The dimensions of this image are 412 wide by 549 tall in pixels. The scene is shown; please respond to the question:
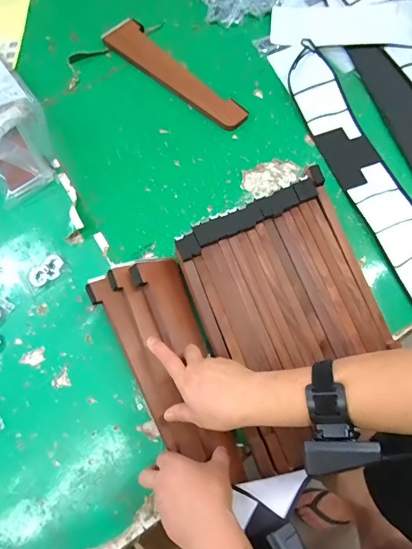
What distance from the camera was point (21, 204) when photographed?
2.067 feet

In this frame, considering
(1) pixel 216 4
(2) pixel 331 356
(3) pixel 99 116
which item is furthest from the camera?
(1) pixel 216 4

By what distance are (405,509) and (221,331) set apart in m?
0.394

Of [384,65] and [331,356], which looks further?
[384,65]

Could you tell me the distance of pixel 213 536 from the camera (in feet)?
1.113

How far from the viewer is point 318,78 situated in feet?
2.388

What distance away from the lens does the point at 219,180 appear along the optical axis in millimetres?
662

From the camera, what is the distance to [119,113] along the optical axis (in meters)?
0.701

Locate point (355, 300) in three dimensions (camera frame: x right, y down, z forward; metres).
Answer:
(0.223, 0.039, 0.534)

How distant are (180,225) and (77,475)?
16.22 inches

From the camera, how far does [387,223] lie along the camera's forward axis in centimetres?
64.6

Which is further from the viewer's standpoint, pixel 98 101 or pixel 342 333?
pixel 98 101

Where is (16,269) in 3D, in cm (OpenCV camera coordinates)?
(-31.4, -0.8, 59.4)

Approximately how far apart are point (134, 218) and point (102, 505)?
43.6cm

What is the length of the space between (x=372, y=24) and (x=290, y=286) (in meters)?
0.624

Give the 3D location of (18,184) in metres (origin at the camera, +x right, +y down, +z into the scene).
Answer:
(-0.336, -0.161, 0.645)

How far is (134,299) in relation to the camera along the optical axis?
54.1 centimetres

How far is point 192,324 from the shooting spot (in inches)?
21.45

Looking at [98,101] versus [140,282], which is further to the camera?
[98,101]

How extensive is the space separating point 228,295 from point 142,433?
0.234 metres

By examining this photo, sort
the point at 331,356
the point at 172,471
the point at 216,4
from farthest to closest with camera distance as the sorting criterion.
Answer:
1. the point at 216,4
2. the point at 331,356
3. the point at 172,471

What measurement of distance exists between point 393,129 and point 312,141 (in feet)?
0.533

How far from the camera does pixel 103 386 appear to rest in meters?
0.539
